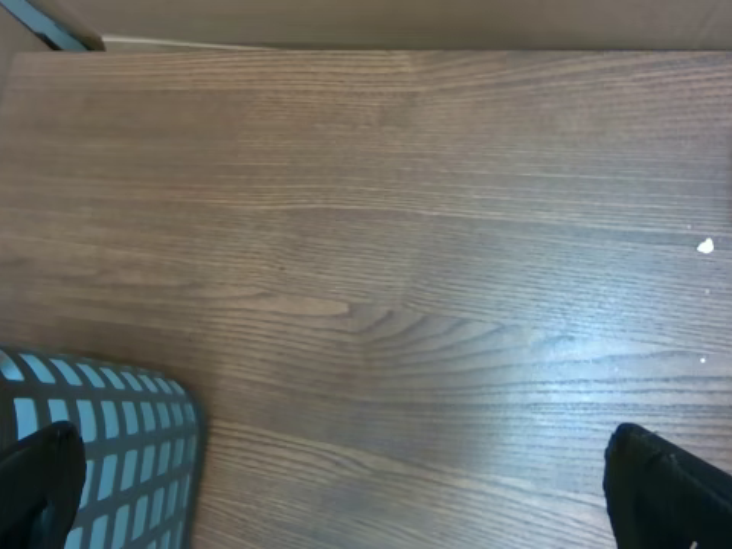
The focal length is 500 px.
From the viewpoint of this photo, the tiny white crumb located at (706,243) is 405 millimeters away.
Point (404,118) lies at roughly 474 millimeters from the camera.
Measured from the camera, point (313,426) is 430 millimeters away.
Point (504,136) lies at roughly 453 millimeters from the camera.
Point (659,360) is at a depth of 395 millimeters.
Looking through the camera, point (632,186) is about 424 millimeters away.
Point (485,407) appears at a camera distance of 409 millimeters.
